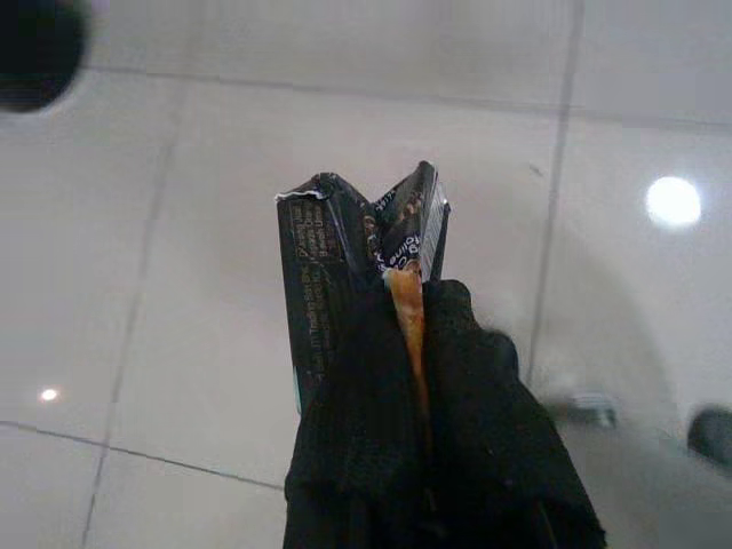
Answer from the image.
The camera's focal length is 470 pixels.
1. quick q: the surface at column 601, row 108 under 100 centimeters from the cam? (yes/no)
Yes.
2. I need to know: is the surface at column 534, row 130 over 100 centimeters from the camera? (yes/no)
No.
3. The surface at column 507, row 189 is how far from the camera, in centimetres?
60.0
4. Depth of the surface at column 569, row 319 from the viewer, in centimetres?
57.8
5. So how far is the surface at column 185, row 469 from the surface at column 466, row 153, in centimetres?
57.1
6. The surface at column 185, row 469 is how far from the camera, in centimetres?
63.0
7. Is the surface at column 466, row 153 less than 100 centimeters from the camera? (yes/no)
Yes.
